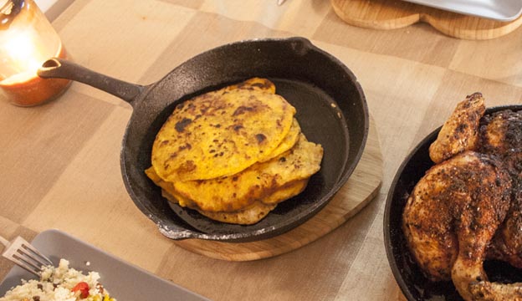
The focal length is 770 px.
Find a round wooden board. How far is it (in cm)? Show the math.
Position in the image: (315, 224)
Opposite edges: (202, 254), (381, 174)
Span in the image = √((381 - 202)² + (254 - 174)²) = 196 px
Real span ≈ 20.6 cm
Distance from the camera = focal length × real span / span in the image = 770 × 20.6 / 196 = 80.9 cm
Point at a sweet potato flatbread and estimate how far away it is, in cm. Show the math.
Position in the image: (248, 181)
Opposite edges: (167, 191), (321, 159)
Span in the image = √((321 - 167)² + (191 - 159)²) = 157 px
Real span ≈ 16.3 cm
Distance from the camera = focal length × real span / span in the image = 770 × 16.3 / 157 = 79.9 cm
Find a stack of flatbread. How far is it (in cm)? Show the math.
Position in the image: (232, 153)
Opposite edges: (145, 171), (319, 145)
Span in the image = √((319 - 145)² + (171 - 145)²) = 176 px
Real span ≈ 18.6 cm
Distance from the camera = focal length × real span / span in the image = 770 × 18.6 / 176 = 81.4 cm
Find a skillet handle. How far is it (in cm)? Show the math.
Position in the image: (89, 79)
Opposite edges: (42, 64), (140, 93)
Span in the image = √((140 - 42)² + (93 - 64)²) = 102 px
Real span ≈ 11.7 cm
Distance from the camera = focal length × real span / span in the image = 770 × 11.7 / 102 = 88.3 cm
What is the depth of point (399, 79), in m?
0.93
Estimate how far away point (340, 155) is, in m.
0.84
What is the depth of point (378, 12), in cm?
98.4
